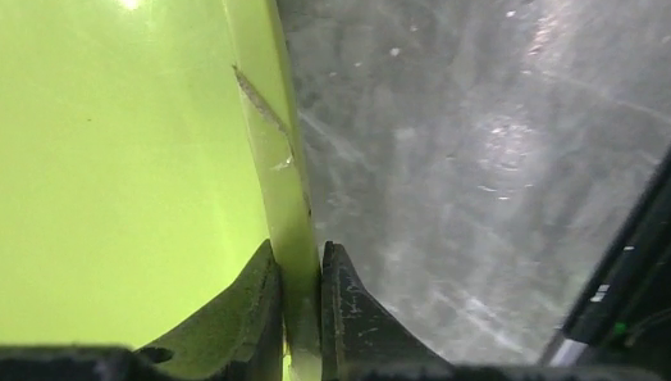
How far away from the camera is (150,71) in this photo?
8.13 inches

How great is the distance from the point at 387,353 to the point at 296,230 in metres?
0.058

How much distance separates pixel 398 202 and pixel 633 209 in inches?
3.95

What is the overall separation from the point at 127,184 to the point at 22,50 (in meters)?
0.063

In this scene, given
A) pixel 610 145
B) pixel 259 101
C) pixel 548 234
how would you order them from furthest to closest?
1. pixel 548 234
2. pixel 610 145
3. pixel 259 101

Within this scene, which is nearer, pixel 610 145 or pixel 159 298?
pixel 610 145

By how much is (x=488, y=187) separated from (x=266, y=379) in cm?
16.5

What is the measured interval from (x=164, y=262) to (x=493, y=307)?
6.14 inches

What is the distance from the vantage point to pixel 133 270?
0.807ft

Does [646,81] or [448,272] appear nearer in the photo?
[646,81]

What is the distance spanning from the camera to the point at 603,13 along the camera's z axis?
0.659 ft

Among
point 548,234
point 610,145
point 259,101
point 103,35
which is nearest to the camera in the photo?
point 259,101

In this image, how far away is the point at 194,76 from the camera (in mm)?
207

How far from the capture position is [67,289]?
0.816ft

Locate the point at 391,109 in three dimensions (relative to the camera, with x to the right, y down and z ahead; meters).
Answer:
(0.023, -0.033, 0.225)

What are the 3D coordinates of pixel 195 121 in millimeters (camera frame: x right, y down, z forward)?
(-55, -27, 216)

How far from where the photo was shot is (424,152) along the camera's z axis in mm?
233

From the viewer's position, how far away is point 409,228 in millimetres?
251

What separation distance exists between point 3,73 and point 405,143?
6.20 inches

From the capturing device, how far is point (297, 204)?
130 mm

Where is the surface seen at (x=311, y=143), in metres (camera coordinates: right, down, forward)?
(-0.010, -0.020, 0.234)

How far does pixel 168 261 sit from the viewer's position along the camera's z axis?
245 millimetres

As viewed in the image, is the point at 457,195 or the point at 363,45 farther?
the point at 457,195
